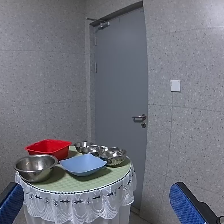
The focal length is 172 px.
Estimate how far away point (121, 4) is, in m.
1.475
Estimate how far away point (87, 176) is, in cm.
76.4
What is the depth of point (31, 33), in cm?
163.3
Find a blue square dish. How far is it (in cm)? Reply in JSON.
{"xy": [83, 165], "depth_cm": 81.9}
